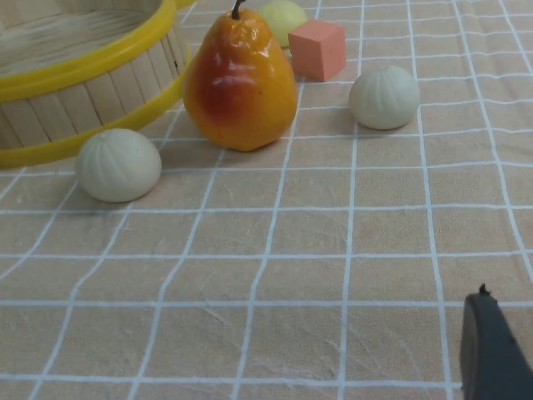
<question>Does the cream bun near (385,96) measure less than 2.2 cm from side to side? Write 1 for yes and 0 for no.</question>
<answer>0</answer>
